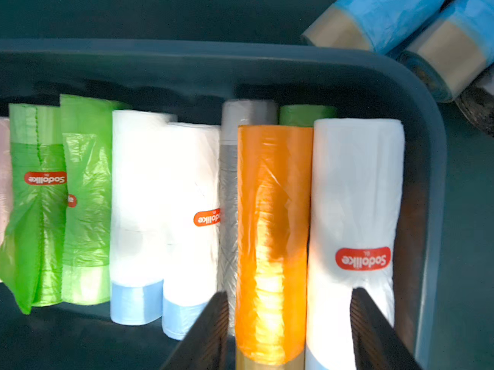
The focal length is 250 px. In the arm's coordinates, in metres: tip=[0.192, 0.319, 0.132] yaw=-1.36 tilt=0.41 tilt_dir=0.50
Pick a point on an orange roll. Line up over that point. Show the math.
Orange roll: pixel (272, 225)
Going straight down, the gripper lands at: (298, 261)
Error right in the picture ≈ -0.014 m
Error up in the picture ≈ 0.019 m
Picture right, in the arm's axes = (cos(yaw), sin(yaw)) = (cos(-1.36), sin(-1.36)) = (0.209, -0.978)
Picture up, in the arm's axes = (-sin(yaw), cos(yaw)) = (0.978, 0.209)
Move = error right × picture right + error up × picture up = -0.014 × (0.209, -0.978) + 0.019 × (0.978, 0.209) = (0.016, 0.018) m
Goal = tip + move = (0.192, 0.319) + (0.016, 0.018) = (0.208, 0.337) m
Length of the move = √(0.016² + 0.018²) = 0.024 m
Lined up before moving (within 0.02 m)? 0.024 ≥ 0.02, so no
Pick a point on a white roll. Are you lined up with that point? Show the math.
White roll: pixel (353, 193)
Going straight down, the gripper lands at: (298, 261)
Error right in the picture ≈ 0.026 m
Error up in the picture ≈ 0.037 m
Picture right, in the arm's axes = (cos(yaw), sin(yaw)) = (cos(-1.36), sin(-1.36)) = (0.209, -0.978)
Picture up, in the arm's axes = (-sin(yaw), cos(yaw)) = (0.978, 0.209)
Move = error right × picture right + error up × picture up = 0.026 × (0.209, -0.978) + 0.037 × (0.978, 0.209) = (0.042, -0.018) m
Goal = tip + move = (0.192, 0.319) + (0.042, -0.018) = (0.234, 0.301) m
Length of the move = √(0.042² + (-0.018)²) = 0.046 m
Lined up (within 0.02 m)? 0.046 ≥ 0.02, so no
